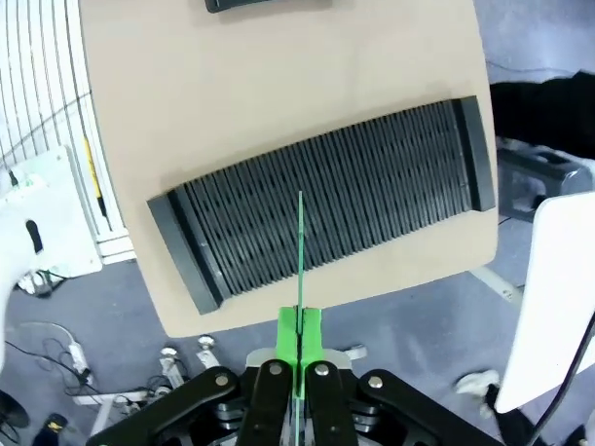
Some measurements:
Which one is closer up, the spot at pixel <440, 234> or the spot at pixel <304, 28>?
Answer: The spot at pixel <304, 28>.
The spot at pixel <464, 384>: how much farther than the spot at pixel <34, 275>? A rough figure will do.
Answer: 1294 mm.
Estimate the distance that separates the spot at pixel <145, 142> and the spot at pixel <34, 275>. A rough figure will do.
Answer: 388 mm.
Say whether the spot at pixel <62, 291> is located less than 3000 mm from the camera that shot this. (Y/N)
Answer: Y.
Taking 900 mm as the threshold, is the spot at pixel <380, 14> beyond it from the camera? (Y/N)
Answer: N.
